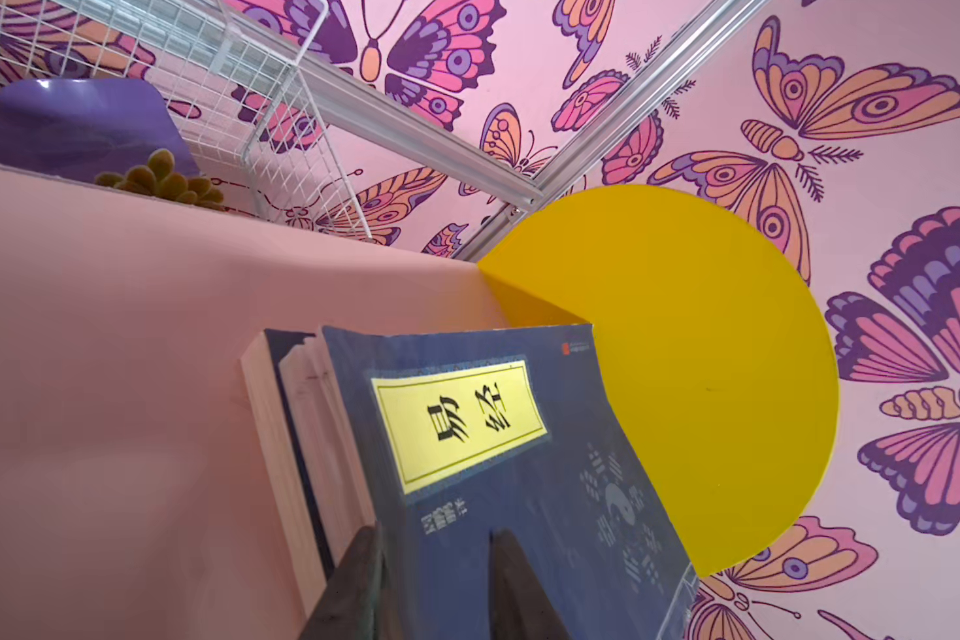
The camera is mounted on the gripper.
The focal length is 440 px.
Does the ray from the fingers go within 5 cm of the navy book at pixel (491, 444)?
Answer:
Yes
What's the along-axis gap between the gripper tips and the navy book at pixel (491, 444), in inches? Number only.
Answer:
1.9
